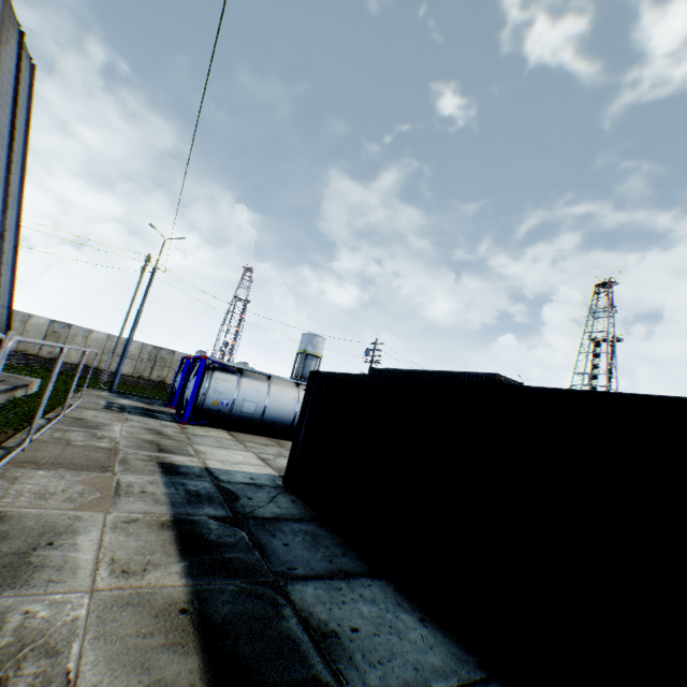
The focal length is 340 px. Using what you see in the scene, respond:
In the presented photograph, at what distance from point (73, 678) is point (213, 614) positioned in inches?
47.2

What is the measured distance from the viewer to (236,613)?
349 centimetres

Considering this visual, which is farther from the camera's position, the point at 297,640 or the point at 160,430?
the point at 160,430

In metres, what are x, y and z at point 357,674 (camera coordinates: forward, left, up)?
(3.06, -0.13, -2.95)

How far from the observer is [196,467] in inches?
334

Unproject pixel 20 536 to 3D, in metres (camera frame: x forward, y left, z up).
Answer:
(3.93, 3.69, -2.21)

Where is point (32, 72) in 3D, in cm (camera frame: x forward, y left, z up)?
(1211, 1096, 956)

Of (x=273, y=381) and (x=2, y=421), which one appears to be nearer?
(x=2, y=421)

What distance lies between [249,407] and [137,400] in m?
7.57

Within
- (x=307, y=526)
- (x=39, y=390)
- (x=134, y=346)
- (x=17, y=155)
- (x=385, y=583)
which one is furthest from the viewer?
(x=134, y=346)

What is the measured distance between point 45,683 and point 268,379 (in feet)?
48.2

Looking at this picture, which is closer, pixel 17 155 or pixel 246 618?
pixel 246 618

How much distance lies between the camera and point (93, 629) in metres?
2.87

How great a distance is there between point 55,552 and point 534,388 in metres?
5.76

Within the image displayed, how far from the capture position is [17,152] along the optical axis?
11336 mm

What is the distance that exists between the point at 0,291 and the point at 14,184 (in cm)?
375

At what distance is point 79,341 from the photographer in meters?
26.2

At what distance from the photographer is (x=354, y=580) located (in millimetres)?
4734

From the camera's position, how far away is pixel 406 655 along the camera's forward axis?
3.46 meters

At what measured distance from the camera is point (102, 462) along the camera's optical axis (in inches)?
284

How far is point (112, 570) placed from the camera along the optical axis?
12.1 feet

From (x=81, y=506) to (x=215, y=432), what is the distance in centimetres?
977

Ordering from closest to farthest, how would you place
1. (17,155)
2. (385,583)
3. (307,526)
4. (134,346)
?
(385,583)
(307,526)
(17,155)
(134,346)
